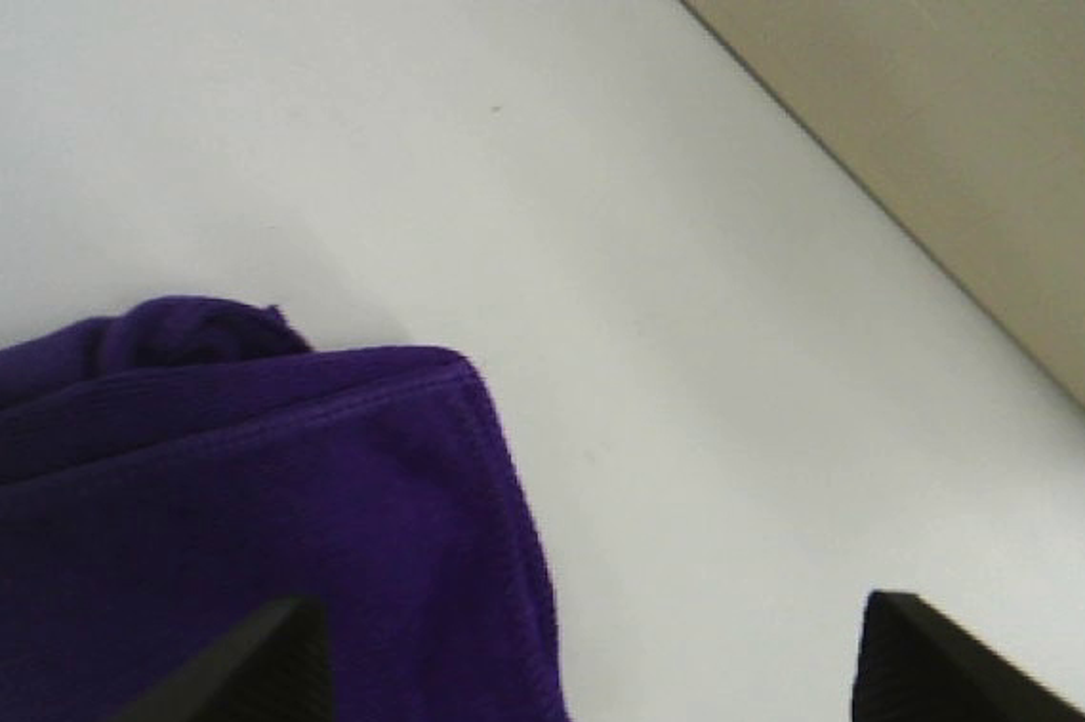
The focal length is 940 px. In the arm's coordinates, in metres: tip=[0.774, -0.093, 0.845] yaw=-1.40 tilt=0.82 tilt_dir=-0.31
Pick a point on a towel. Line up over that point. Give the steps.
Towel: at (235, 496)
Spot straight below the gripper: (345, 699)
Gap right in the image ≈ -0.031 m
Gap up in the image ≈ 0.046 m
Image right, in the arm's axes = (cos(yaw), sin(yaw)) = (cos(-1.40), sin(-1.40)) = (0.170, -0.985)
Image up, in the arm's axes = (-sin(yaw), cos(yaw)) = (0.985, 0.170)
Move = gap right · image right + gap up · image up = -0.031 · (0.170, -0.985) + 0.046 · (0.985, 0.170) = (0.040, 0.038) m
Target = tip + move = (0.774, -0.093) + (0.040, 0.038) = (0.814, -0.055) m
Length of the move = √(0.040² + 0.038²) = 0.055 m
Already lined up (within 0.02 m)? 0.055 ≥ 0.02, so no
